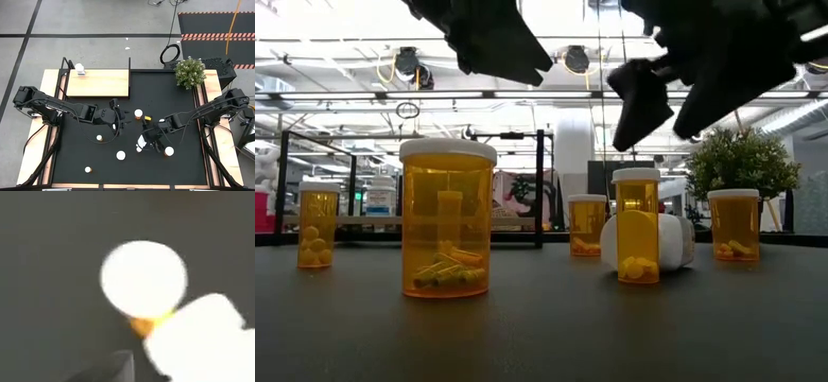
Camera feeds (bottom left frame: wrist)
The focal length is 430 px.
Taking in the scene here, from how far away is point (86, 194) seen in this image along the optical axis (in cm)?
22.8

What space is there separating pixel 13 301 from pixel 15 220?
0.140 ft

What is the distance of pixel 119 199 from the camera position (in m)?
0.225

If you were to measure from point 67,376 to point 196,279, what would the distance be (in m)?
0.076

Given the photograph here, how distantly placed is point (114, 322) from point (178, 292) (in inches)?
2.57

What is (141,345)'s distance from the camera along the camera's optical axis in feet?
0.661

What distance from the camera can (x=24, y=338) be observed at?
0.210 metres

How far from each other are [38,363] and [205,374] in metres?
0.087

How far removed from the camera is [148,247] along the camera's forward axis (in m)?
0.151

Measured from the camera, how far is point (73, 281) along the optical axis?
215 mm

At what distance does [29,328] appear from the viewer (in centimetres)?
21.1

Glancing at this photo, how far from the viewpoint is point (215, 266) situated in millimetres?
208

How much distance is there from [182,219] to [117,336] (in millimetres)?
68

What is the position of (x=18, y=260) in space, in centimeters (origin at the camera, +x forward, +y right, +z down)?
(22.2, -5.2, -1.2)

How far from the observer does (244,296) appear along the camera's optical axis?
0.202 metres

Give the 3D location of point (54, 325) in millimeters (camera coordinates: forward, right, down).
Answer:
(210, -33, 18)

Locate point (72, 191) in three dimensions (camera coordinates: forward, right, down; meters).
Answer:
(0.229, -0.027, -0.049)
